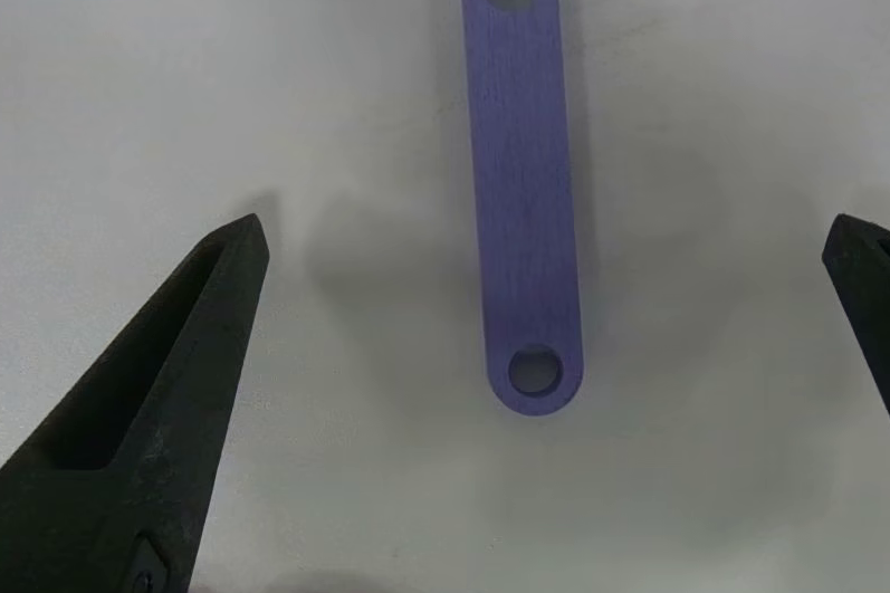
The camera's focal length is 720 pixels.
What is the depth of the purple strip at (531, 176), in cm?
13.5
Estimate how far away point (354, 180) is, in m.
0.138
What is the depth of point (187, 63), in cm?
13.7
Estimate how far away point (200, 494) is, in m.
0.092
